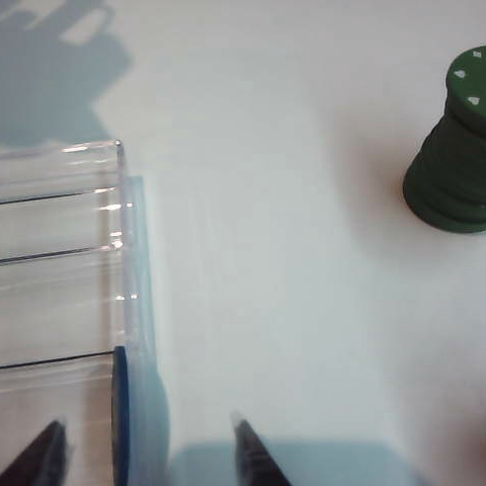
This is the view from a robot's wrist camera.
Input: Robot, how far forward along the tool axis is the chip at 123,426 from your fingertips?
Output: approximately 2.1 cm
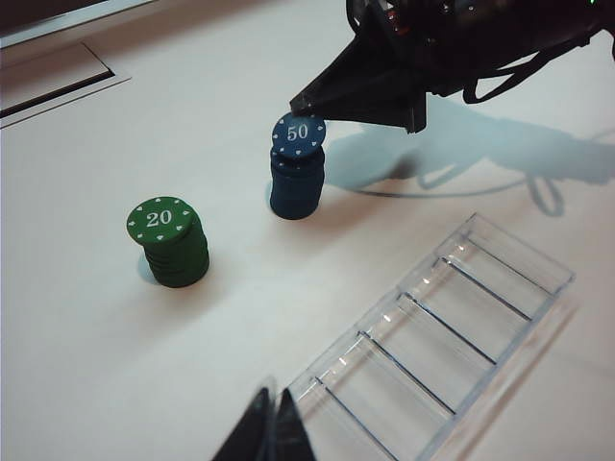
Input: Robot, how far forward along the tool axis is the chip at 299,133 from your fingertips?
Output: approximately 22.5 cm
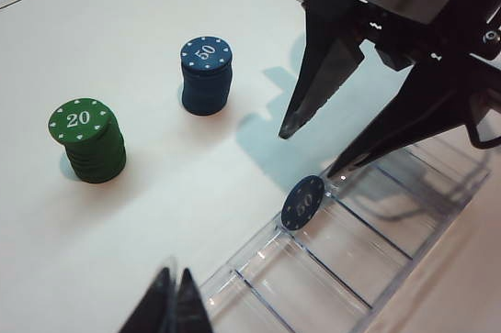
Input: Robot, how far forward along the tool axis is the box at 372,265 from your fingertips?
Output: approximately 11.4 cm
